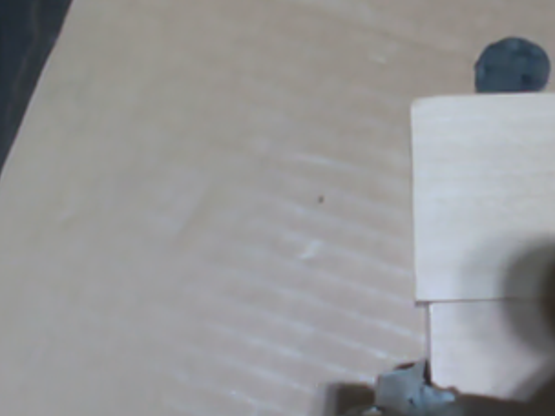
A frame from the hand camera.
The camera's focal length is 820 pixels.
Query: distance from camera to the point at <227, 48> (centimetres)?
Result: 25.4
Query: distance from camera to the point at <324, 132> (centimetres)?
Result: 24.5
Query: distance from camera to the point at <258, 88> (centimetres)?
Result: 25.1
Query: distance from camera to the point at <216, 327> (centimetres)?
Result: 24.2
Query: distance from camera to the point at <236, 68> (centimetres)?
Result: 25.3
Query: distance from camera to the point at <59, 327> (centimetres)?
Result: 24.9
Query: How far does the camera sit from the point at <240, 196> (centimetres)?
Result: 24.7
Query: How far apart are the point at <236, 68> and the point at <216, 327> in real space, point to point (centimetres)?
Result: 7.7
